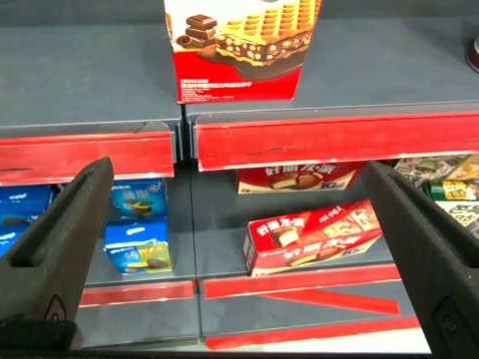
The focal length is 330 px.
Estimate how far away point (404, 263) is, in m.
0.099
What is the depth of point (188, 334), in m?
0.841
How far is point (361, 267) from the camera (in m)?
0.594
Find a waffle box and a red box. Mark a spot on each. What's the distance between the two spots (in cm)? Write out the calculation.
Waffle box: at (241, 40), depth ≈ 21.8 cm
Red box: at (319, 176), depth ≈ 65.1 cm
Difference across the image ≈ 20.8 cm
Depth difference = 65.1 − 21.8 = 43.3 cm
Straight-line distance = √(difference across the image² + depth difference²) = √(20.8² + 43.3²) = 48.0 cm
